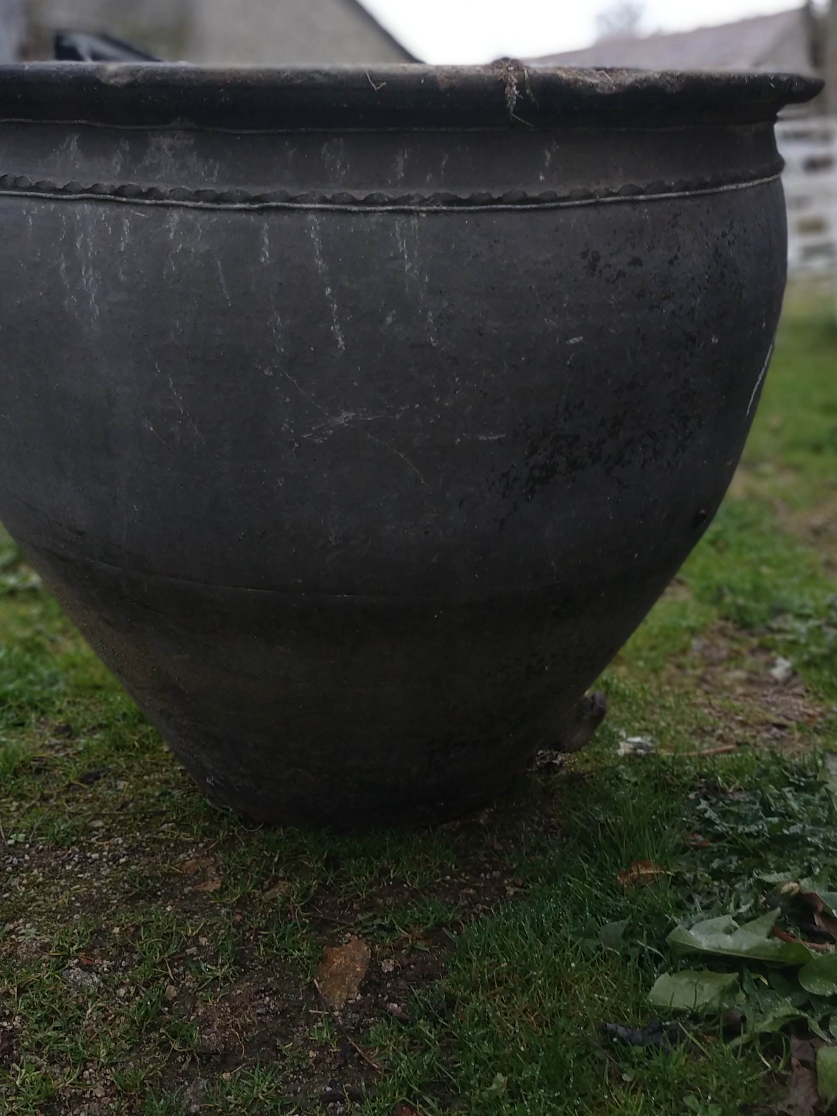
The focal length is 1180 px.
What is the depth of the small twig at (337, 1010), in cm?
105.2
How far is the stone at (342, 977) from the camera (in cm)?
113.1
